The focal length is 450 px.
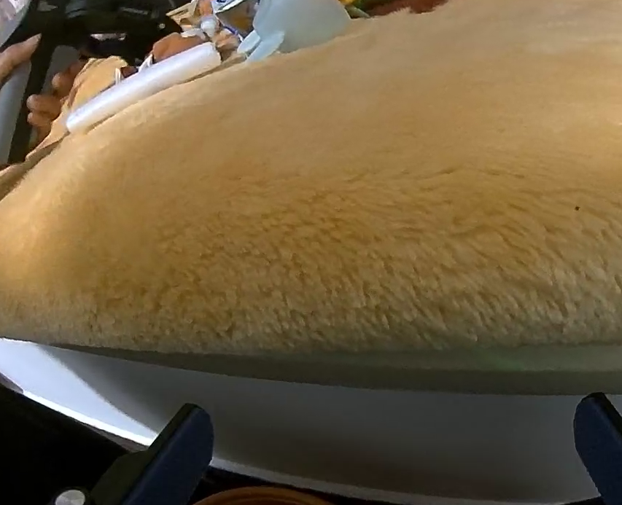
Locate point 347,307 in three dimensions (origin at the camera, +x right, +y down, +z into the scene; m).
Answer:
(0.008, 0.013, 0.104)

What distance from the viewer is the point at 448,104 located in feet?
0.34

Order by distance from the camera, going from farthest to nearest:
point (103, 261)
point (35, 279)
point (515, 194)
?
point (35, 279)
point (103, 261)
point (515, 194)

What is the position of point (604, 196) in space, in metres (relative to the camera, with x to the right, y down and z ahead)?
(0.057, -0.012, 0.075)

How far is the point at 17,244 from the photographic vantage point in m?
0.20

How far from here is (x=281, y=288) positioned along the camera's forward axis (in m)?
0.11

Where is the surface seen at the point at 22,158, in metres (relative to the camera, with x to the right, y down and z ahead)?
(-0.232, -0.076, 0.298)

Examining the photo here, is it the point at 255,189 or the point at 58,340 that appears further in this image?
the point at 58,340

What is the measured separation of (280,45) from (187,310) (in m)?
0.19

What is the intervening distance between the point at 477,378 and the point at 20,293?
0.703 ft

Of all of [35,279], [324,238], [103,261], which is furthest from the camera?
[35,279]

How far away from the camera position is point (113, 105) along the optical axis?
0.28m

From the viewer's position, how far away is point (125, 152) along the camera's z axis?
171 mm

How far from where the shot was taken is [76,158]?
0.675ft

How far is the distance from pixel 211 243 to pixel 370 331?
0.165ft

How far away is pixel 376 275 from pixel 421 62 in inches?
3.02

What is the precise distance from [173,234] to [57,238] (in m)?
0.08

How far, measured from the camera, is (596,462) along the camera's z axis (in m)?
0.08

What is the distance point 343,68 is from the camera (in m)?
0.16

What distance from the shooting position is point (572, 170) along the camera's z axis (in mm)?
79

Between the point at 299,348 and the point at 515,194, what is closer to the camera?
the point at 515,194

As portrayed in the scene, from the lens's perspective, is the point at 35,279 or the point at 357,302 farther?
the point at 35,279

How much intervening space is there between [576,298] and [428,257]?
3.3 cm
